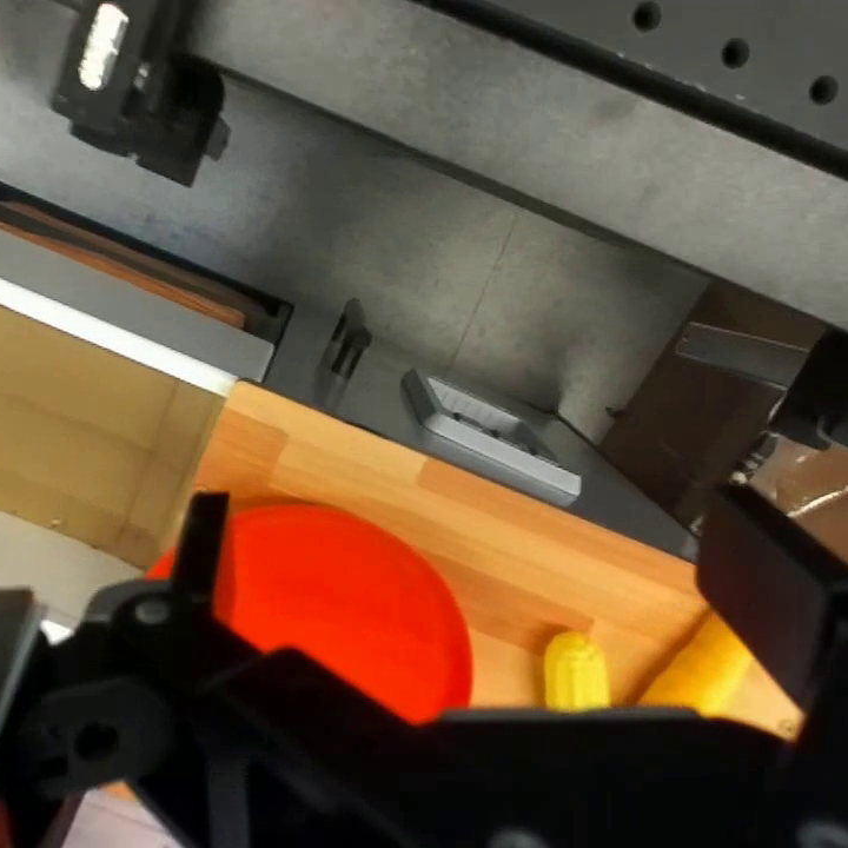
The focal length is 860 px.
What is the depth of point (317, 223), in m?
1.015
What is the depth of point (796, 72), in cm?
24.2
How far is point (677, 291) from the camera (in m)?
1.015
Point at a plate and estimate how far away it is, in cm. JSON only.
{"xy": [342, 600], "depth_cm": 46.2}
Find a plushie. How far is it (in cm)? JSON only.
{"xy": [699, 673], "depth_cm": 44.6}
